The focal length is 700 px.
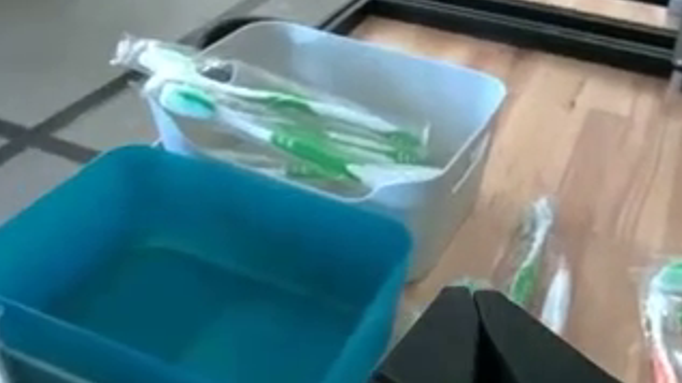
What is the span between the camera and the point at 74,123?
221.2 centimetres

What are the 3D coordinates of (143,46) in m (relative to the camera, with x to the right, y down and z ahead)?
(-0.120, -0.088, 0.441)

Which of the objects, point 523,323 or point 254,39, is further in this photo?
point 254,39

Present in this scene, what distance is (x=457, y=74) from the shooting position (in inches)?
18.21

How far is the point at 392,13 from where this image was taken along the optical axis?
28.37 inches

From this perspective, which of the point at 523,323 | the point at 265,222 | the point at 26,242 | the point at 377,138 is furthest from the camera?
the point at 377,138

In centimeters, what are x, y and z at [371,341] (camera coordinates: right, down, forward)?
(1.5, 7.0, 32.5)

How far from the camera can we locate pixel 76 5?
9.689ft

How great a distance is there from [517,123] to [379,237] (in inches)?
9.71

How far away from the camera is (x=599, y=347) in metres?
0.37

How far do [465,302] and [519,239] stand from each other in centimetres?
35.5

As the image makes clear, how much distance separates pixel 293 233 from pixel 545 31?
399 millimetres

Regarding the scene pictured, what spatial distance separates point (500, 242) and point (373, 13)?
0.36 metres

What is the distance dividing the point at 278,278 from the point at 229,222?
4.3cm

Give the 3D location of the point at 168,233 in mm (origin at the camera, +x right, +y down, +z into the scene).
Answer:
(-103, 26, 434)

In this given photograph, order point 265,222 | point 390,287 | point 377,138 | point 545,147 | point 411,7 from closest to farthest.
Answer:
point 390,287
point 265,222
point 377,138
point 545,147
point 411,7

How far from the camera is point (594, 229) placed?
1.480 feet

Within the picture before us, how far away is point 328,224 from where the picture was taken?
378 millimetres

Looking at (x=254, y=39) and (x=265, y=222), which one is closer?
(x=265, y=222)

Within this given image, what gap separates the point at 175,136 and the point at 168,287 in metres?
0.09

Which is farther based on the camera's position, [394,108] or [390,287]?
[394,108]

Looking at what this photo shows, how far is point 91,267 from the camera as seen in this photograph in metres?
0.41

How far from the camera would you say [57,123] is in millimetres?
2212
